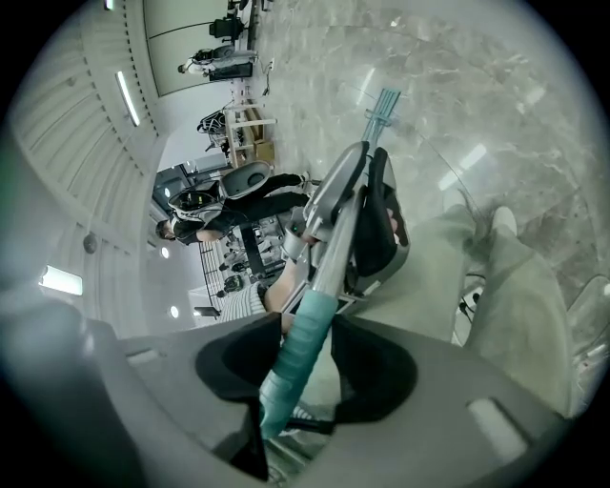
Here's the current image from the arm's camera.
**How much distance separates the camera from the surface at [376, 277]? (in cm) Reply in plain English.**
The image puts the surface at [376, 277] at a depth of 12.5 cm.

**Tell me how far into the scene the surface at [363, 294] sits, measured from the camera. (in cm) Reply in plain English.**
The camera's distance to the surface at [363, 294] comes out to 13.8 cm.

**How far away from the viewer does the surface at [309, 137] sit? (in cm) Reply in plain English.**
Seen from the camera, the surface at [309, 137] lies at a depth of 125.0 cm.

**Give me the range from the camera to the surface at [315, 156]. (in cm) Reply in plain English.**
The surface at [315, 156] appears at a camera distance of 128.8 cm.

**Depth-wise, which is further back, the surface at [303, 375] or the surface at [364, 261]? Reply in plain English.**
Comparing the surface at [303, 375] with the surface at [364, 261], the object at greater depth is the surface at [364, 261].

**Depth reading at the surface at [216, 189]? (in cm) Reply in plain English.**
Seen from the camera, the surface at [216, 189] lies at a depth of 107.1 cm.

